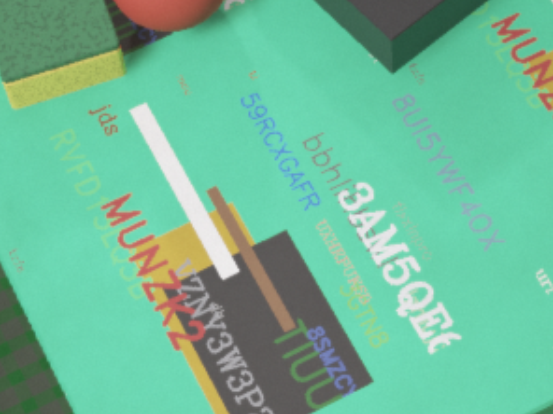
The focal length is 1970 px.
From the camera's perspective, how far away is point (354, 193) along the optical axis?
45.84 inches

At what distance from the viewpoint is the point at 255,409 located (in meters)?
1.10

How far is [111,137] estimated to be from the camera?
1193 mm

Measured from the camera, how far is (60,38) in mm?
1184

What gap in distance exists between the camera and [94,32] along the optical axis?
1.18 m
